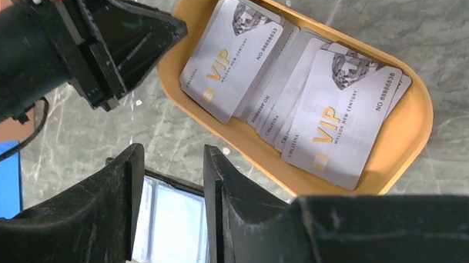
The way the card must go, vertically in the frame, to land at the orange tray at x=405, y=131 is down.
In image terms, to be aligned with the gripper, the orange tray at x=405, y=131 must travel to the left.
